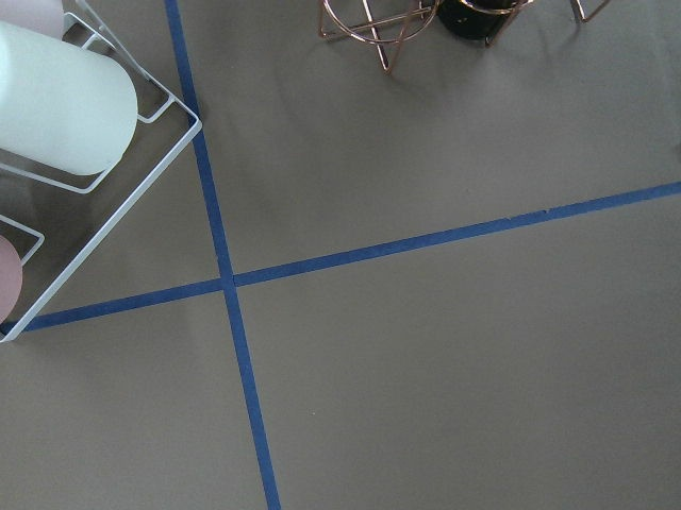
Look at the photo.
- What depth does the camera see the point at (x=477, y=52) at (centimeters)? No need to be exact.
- About 41 centimeters.
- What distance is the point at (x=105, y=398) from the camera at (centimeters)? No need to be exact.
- About 38 centimeters.
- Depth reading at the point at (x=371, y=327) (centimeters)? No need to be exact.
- About 39 centimeters.
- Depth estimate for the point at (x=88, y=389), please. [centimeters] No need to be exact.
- About 38 centimeters.
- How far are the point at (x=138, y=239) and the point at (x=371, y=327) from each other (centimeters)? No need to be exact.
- About 20 centimeters.
